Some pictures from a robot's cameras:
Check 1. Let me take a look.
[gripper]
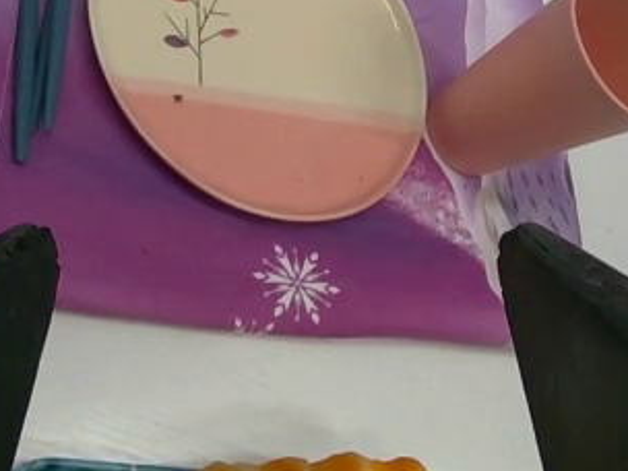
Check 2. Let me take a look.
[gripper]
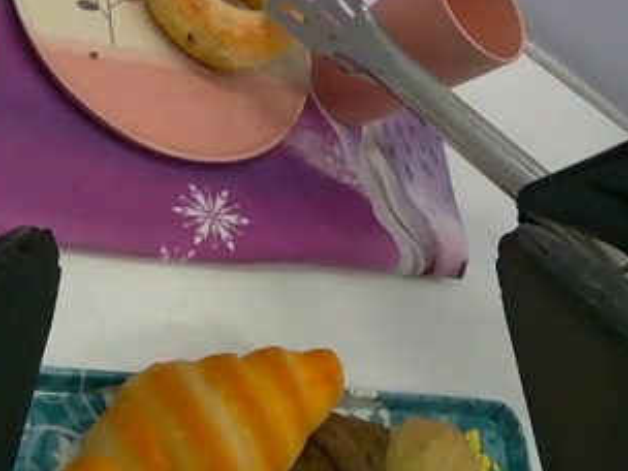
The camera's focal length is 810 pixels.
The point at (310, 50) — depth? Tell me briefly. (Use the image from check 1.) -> Approximately 44.9 cm.
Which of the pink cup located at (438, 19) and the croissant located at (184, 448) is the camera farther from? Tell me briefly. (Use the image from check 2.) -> The farther one is the pink cup.
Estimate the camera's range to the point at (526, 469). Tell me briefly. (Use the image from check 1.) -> 46.6 cm from the camera.
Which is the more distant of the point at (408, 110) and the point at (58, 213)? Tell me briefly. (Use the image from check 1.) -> Farther: the point at (408, 110)
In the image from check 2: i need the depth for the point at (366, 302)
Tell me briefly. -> It's roughly 52.0 cm from the lens.
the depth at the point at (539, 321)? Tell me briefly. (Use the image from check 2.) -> It's 13.2 cm away.
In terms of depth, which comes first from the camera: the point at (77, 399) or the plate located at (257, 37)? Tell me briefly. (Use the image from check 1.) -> That would be the point at (77, 399).
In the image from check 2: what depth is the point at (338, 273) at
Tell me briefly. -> 51.1 cm.
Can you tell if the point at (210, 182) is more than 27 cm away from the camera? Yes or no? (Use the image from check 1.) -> yes
